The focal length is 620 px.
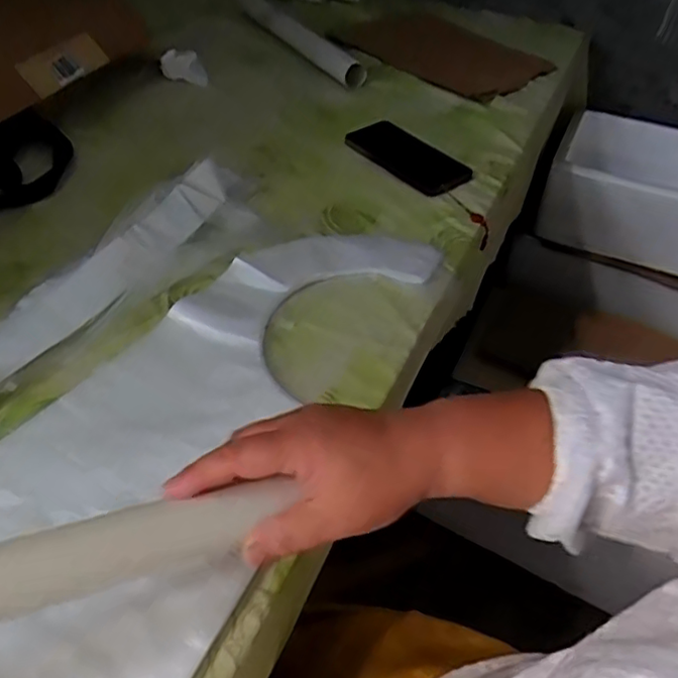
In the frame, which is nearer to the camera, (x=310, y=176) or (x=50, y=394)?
(x=50, y=394)

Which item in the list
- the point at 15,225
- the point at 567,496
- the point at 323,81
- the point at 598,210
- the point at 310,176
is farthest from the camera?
the point at 598,210

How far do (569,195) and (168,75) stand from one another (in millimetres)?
684

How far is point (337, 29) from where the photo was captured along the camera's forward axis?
1.093m

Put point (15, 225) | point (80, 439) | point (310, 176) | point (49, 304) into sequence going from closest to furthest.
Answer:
point (80, 439) → point (49, 304) → point (15, 225) → point (310, 176)

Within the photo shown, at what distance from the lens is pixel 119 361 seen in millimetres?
525

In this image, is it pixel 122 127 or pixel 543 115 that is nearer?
pixel 122 127

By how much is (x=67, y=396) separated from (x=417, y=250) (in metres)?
0.367

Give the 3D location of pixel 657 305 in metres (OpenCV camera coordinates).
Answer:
(0.605, -0.064, 1.177)

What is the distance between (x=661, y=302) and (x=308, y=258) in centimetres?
83.4

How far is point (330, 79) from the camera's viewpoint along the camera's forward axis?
35.79 inches

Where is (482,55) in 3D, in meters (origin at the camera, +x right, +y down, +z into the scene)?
(0.227, -0.447, 0.977)

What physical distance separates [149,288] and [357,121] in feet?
1.290

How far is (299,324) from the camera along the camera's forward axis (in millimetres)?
578

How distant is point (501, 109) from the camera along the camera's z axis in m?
0.879

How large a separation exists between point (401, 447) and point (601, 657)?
14.1cm

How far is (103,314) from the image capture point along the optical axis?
55.1 cm

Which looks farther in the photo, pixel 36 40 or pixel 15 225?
pixel 36 40

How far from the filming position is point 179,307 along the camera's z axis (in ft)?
1.852

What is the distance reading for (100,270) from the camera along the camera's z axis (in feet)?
1.910

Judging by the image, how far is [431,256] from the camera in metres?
0.653

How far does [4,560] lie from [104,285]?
0.991 feet

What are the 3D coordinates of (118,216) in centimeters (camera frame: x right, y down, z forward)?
(-22.8, -12.7, 63.9)
